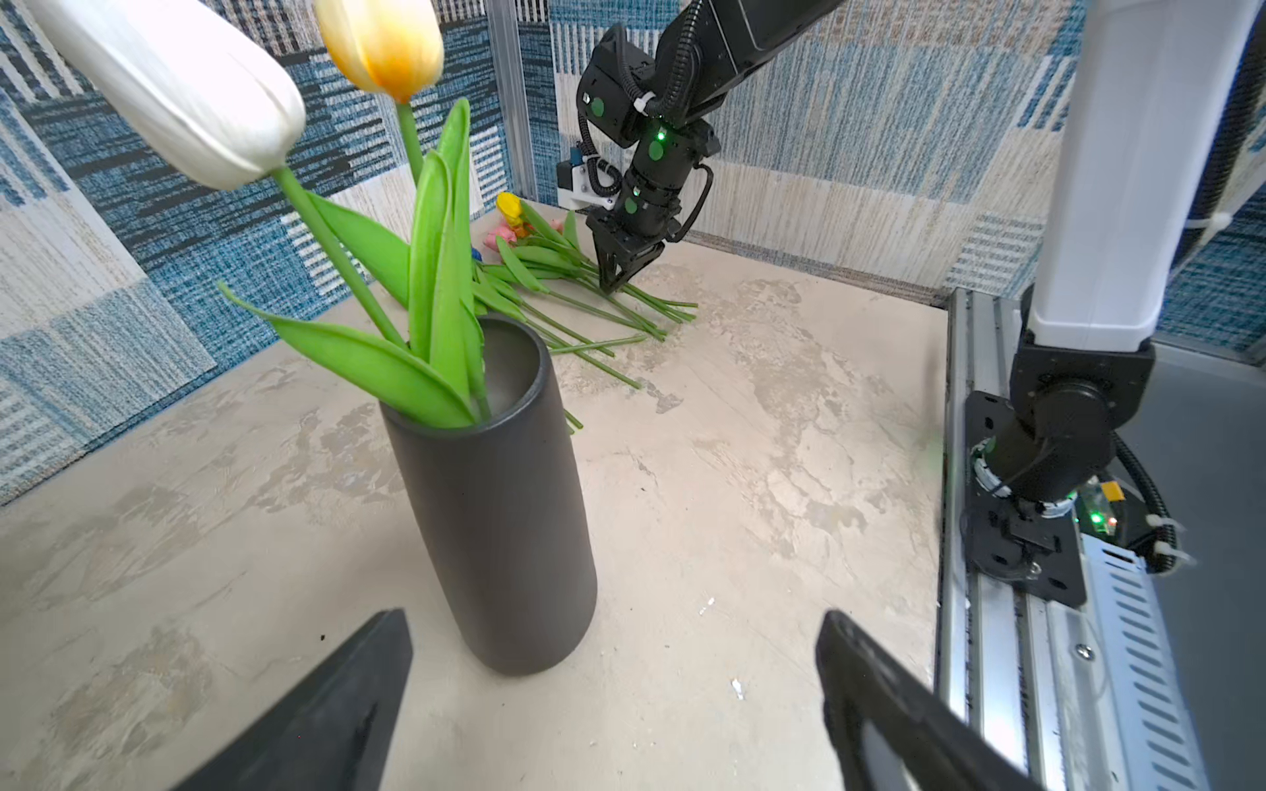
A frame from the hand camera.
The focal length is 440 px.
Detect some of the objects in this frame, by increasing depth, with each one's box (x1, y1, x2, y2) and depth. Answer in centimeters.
white tulip: [28, 0, 305, 190], 10.0 cm
yellow tulip: [315, 0, 444, 103], 13.0 cm
dark gray cylindrical vase: [381, 314, 597, 675], 18.3 cm
yellow tulip: [496, 192, 524, 228], 64.7 cm

